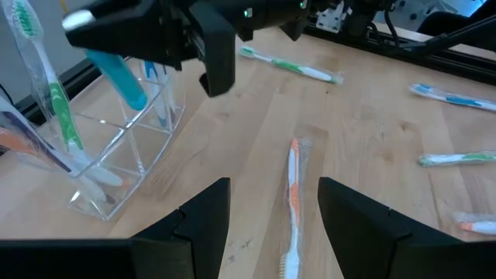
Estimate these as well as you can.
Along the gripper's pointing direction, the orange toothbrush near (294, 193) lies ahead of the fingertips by 149 mm.
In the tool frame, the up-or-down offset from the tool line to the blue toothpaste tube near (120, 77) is 34 mm up.
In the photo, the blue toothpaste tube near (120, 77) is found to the left of the gripper.
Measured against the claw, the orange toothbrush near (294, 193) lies right.
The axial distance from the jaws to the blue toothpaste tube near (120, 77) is 119 mm.
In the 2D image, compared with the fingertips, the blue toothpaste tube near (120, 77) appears higher.
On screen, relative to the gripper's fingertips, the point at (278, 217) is lower.
